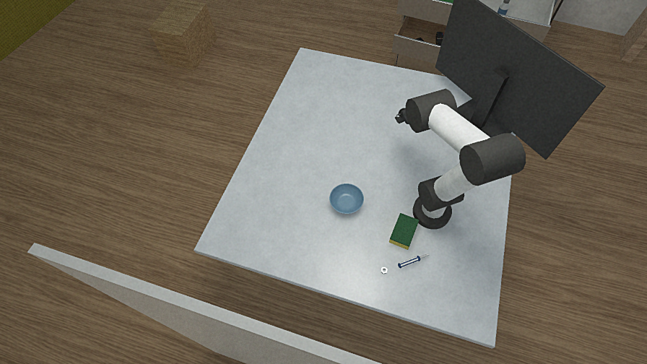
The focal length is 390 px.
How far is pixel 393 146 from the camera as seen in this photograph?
1550 mm

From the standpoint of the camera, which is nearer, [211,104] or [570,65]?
[570,65]

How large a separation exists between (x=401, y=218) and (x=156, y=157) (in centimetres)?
175.0

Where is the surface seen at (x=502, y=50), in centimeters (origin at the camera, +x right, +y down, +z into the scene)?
(60.9, -44.7, 131.8)

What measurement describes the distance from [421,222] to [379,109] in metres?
0.552

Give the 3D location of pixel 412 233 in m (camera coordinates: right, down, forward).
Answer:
(0.303, 0.175, 1.318)

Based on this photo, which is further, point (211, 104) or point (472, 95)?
point (211, 104)

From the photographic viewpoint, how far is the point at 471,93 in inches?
61.07

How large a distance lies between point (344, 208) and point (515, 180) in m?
1.375

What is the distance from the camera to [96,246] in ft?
7.052

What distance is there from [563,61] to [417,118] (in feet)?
1.607

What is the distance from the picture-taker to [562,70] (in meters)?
1.172

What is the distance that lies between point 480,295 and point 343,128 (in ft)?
2.638

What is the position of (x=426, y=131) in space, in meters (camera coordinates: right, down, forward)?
(0.420, -0.205, 1.585)

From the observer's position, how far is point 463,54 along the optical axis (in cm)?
148.3

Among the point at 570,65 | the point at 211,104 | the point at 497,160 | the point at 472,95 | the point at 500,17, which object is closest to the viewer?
the point at 497,160

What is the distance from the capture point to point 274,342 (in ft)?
2.201

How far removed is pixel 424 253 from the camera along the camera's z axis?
1.317 meters

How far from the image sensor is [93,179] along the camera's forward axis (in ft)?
7.812

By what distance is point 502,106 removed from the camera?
1443 millimetres

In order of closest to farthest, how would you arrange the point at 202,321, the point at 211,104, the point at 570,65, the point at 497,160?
the point at 202,321 → the point at 497,160 → the point at 570,65 → the point at 211,104

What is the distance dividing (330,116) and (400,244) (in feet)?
2.074
